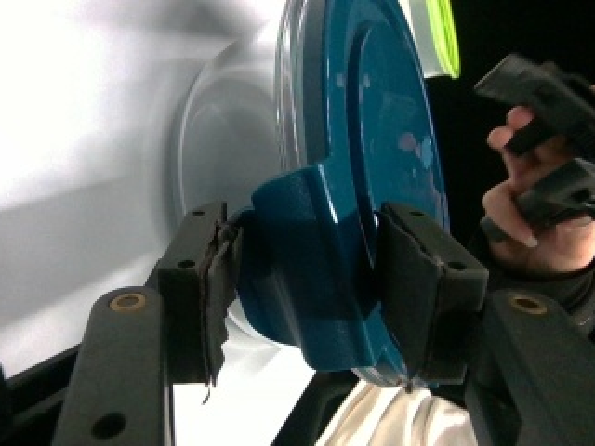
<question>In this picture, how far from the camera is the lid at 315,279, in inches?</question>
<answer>3.3</answer>
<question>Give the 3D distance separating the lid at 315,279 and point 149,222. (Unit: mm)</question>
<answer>68</answer>
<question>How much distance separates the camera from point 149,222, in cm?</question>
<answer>12.6</answer>
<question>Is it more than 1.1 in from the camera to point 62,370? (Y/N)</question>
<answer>Y</answer>
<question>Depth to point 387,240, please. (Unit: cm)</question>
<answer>8.8</answer>
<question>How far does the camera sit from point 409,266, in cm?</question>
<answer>7.8</answer>
